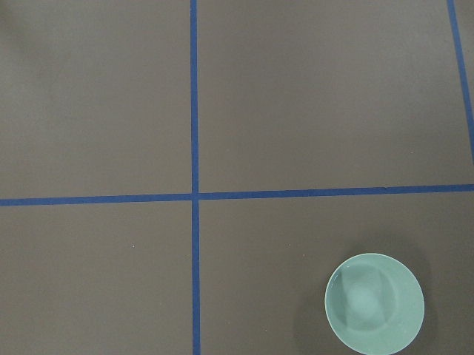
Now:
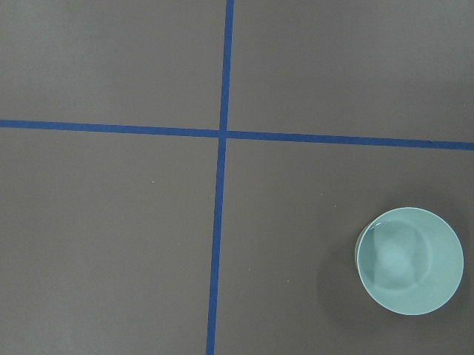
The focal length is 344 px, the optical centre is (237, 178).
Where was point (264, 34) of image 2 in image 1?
[225, 104]
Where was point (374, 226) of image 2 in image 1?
[340, 272]
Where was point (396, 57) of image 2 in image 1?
[345, 114]
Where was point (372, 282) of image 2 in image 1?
[344, 325]
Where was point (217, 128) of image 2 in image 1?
[189, 191]
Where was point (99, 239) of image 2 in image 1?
[86, 305]
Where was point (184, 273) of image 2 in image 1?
[168, 332]
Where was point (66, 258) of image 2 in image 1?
[55, 327]
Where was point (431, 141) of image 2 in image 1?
[385, 187]
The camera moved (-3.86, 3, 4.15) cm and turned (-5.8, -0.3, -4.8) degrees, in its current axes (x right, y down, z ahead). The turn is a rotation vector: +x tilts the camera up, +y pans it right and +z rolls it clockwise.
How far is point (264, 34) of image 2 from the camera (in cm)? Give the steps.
Match in image 1: (225, 104)
Lens distortion: small
With the camera's turn undone = (225, 104) rotated by (5.8, 0.3, 4.8) degrees = (234, 66)
Shift in y = 66 - 34 = 32 px
Pixels from centre = 66 - 178 = -112 px
Depth = (focal length * move down - pixels from centre * move ahead) / shift = (344 * 3 - (-112) * 4.15) / 32 = (1032 - (-464.8)) / 32 = 1496.8 / 32 = 46.8 cm
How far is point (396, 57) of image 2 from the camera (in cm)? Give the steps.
Match in image 1: (345, 114)
Lens distortion: small
With the camera's turn undone = (345, 114) rotated by (5.8, 0.3, 4.8) degrees = (356, 87)
Shift in x = 356 - 396 = -40 px
Pixels from centre = 356 - 237 = 119 px
Depth = (focal length * move right - pixels from centre * move ahead) / shift = (344 * (-3.86) - 119 * 4.15) / (-40) = (-1327.84 - 493.85) / (-40) = -1821.69 / (-40) = 45.5 cm
